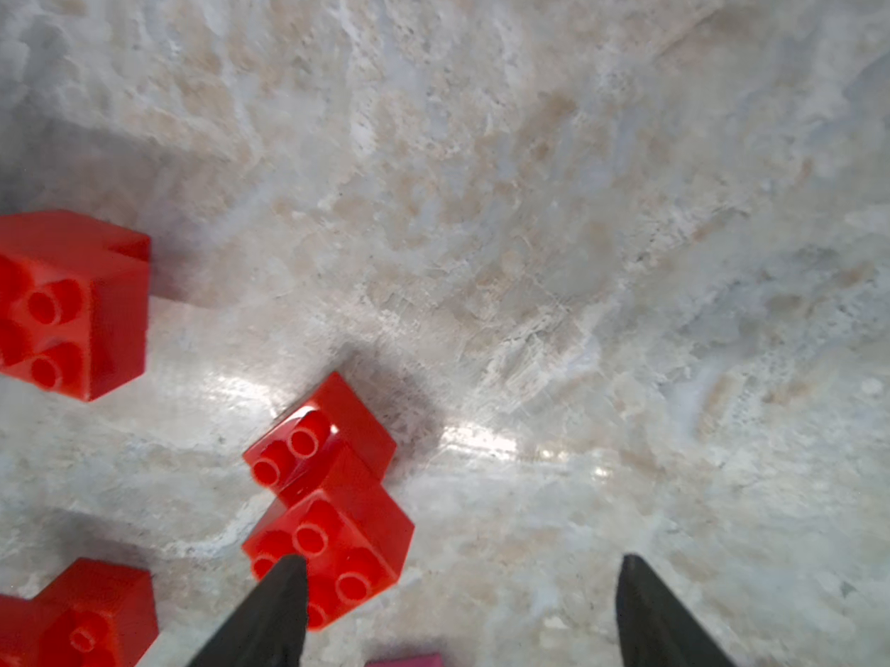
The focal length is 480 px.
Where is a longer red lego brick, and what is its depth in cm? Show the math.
Pixel: (103, 593)
Opposite edges: (78, 560), (135, 664)
Size in the image = √((135 − 78)² + (664 − 560)²) = 119 px
Real size ≈ 4.3 cm
Depth = focal length × real size ÷ size in the image = 480 × 4.3 ÷ 119 = 17.3 cm
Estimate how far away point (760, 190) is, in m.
0.128
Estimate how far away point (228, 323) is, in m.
0.155
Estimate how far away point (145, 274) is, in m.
0.129
